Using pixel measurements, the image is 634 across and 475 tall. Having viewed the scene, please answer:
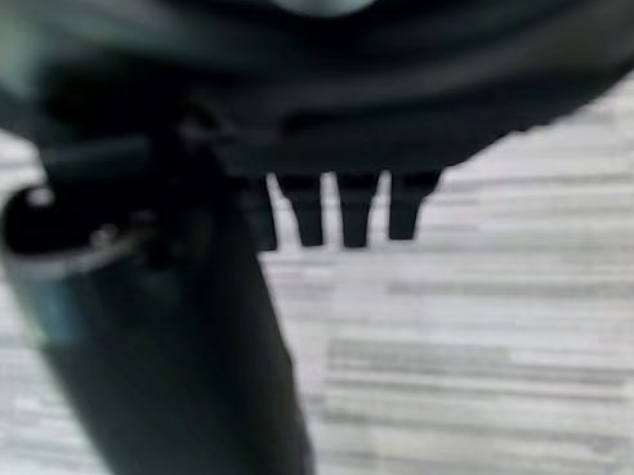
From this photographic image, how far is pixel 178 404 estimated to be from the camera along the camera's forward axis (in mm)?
70

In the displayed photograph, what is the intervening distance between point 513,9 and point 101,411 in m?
0.085

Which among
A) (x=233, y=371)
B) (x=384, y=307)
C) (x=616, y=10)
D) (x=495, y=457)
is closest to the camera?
(x=616, y=10)

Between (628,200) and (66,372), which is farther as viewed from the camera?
(628,200)

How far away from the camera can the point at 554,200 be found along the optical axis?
2.084 ft

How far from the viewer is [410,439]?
559mm

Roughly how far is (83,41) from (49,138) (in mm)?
18

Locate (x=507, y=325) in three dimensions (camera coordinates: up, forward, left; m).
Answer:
(-0.136, 0.581, -0.294)

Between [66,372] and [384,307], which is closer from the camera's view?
[66,372]

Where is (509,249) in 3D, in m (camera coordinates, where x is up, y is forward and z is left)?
(-0.019, 0.624, -0.319)

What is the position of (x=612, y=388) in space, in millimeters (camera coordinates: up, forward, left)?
(-212, 513, -414)

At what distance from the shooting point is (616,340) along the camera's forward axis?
1.746ft

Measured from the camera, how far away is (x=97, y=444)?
0.246 ft

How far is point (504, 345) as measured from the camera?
571 millimetres

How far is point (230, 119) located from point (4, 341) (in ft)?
3.311

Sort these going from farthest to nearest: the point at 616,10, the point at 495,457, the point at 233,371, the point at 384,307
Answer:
the point at 384,307, the point at 495,457, the point at 233,371, the point at 616,10

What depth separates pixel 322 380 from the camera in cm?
62.4

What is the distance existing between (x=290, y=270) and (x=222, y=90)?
66.0 centimetres

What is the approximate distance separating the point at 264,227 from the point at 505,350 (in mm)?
559

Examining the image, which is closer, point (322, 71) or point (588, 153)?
point (322, 71)

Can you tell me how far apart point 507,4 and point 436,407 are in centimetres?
61.1

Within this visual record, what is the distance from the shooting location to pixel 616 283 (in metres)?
0.561

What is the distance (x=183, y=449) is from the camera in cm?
7.6
